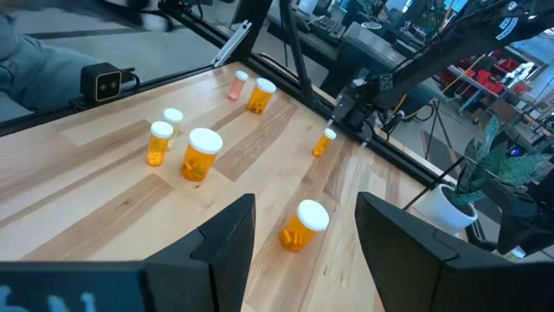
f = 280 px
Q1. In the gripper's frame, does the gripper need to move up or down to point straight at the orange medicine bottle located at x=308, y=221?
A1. Down

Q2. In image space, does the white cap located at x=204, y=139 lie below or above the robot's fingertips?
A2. Above

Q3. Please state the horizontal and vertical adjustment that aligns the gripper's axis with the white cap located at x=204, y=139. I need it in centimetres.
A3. 11.3 centimetres to the left, 5.3 centimetres down

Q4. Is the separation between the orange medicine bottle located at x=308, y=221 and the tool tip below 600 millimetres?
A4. Yep

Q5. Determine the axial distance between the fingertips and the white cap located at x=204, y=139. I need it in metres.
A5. 0.262 metres

